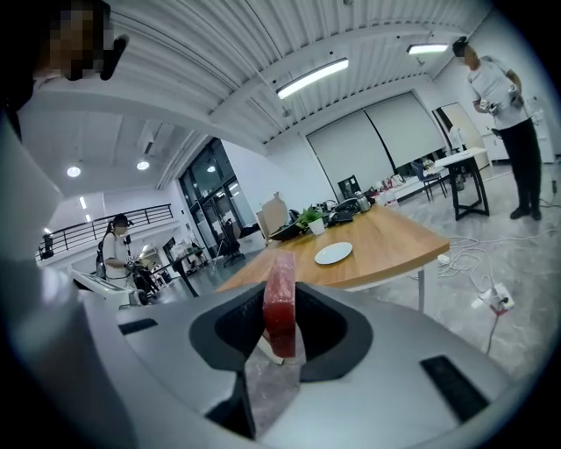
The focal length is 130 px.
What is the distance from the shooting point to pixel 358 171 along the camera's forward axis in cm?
303.3

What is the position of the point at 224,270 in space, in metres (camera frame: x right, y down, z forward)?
(-1.574, 1.315, 3.256)

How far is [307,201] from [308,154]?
4.053 ft

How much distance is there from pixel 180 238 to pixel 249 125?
577.0cm

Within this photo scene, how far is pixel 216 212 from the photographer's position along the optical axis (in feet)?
14.978

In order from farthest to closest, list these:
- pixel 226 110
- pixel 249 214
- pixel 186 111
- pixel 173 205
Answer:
1. pixel 173 205
2. pixel 249 214
3. pixel 226 110
4. pixel 186 111

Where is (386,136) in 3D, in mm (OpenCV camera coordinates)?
(2580, -2145, 2526)

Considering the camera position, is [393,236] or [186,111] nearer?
[393,236]

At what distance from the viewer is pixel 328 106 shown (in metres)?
2.668

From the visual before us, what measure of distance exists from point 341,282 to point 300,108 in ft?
11.429

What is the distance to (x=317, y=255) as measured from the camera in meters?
0.548

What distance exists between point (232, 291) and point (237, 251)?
4.090 m

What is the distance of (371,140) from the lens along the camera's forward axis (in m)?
2.714

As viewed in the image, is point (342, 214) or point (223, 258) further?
point (223, 258)

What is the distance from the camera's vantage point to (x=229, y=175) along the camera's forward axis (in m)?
4.199

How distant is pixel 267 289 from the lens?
8.9 cm

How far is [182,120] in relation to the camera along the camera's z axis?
4.427 feet
